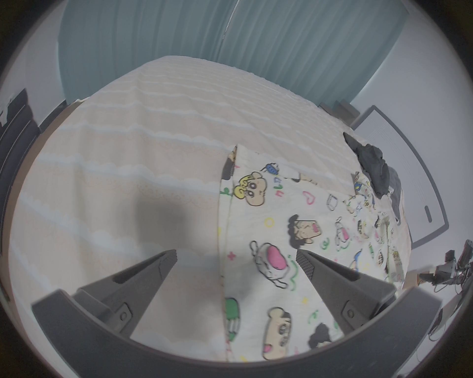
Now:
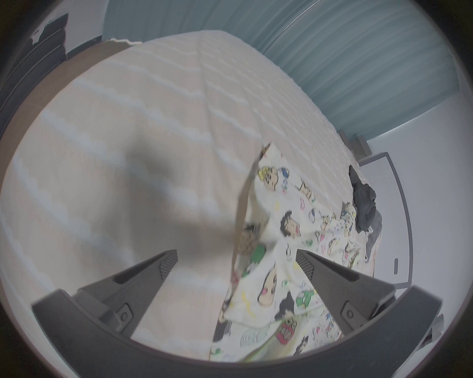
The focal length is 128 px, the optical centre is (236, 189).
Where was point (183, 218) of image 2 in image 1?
hidden
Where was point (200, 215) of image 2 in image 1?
hidden
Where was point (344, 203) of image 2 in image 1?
[353, 174]
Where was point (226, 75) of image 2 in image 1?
[170, 94]
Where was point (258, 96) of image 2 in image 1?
[210, 99]
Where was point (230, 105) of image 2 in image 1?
[175, 121]
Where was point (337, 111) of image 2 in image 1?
[309, 86]
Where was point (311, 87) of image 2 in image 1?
[274, 74]
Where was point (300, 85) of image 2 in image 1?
[263, 77]
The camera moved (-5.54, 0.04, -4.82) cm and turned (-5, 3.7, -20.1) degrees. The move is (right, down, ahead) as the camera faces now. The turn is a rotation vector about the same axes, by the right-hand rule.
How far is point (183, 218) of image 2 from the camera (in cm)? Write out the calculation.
Same point in image 1: hidden, so can't triangulate
Depth ~ 12.2 cm
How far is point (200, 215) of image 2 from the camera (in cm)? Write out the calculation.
Same point in image 1: hidden, so can't triangulate
Depth ~ 13.2 cm
